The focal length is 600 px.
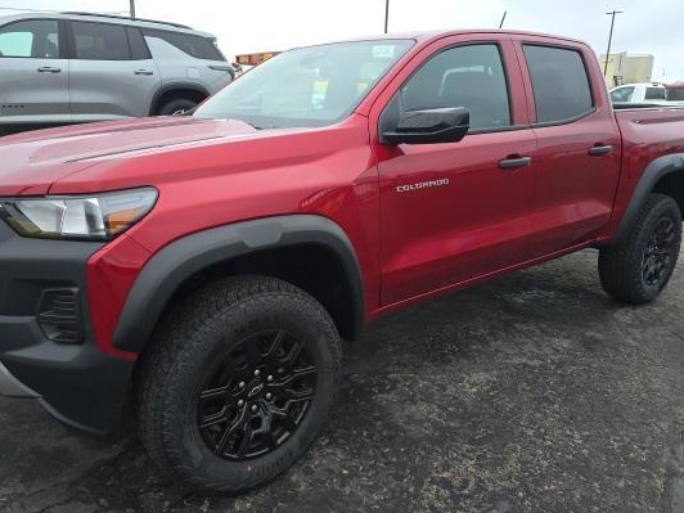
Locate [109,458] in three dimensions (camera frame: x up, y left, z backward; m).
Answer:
(-0.82, 0.94, -2.41)

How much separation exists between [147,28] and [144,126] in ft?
17.3

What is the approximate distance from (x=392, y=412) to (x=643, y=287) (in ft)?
7.58

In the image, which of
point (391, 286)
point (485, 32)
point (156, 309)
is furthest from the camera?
point (485, 32)

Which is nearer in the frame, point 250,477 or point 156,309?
point 156,309

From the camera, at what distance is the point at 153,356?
6.42 feet

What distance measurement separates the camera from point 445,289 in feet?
9.66

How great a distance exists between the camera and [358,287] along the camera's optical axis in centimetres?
241

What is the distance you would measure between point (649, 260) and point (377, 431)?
2.64 m

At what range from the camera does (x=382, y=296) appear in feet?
8.52

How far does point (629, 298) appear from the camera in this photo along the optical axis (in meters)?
4.17

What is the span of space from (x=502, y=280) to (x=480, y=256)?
6.11ft

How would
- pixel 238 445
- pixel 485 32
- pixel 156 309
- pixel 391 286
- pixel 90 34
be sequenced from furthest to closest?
1. pixel 90 34
2. pixel 485 32
3. pixel 391 286
4. pixel 238 445
5. pixel 156 309

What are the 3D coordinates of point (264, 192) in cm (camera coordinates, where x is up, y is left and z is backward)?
(23, 27, -208)

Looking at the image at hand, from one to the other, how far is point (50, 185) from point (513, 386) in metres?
2.37

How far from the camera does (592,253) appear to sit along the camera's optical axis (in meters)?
5.67

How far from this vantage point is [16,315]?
5.92ft

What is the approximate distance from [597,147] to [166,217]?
2.70 m

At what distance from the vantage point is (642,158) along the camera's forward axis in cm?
385

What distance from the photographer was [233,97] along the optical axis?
323cm

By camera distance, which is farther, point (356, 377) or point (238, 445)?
point (356, 377)

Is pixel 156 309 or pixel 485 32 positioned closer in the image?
pixel 156 309

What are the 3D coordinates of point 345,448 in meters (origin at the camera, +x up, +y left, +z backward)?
(-0.80, -0.01, -2.53)
